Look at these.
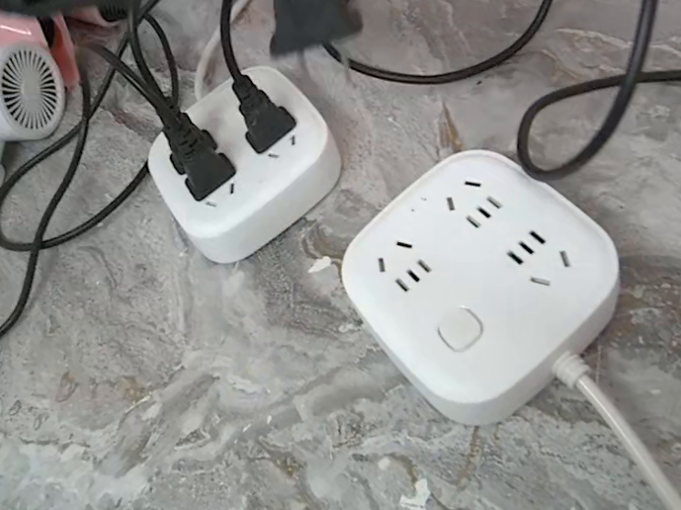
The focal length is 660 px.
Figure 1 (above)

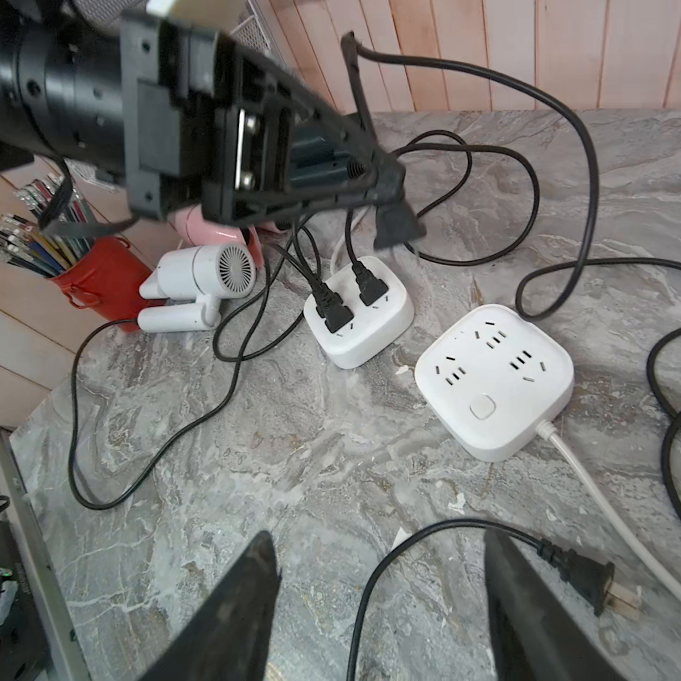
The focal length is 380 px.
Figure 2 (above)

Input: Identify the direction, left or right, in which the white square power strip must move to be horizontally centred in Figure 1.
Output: Left.
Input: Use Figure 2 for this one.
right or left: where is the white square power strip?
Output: Right.
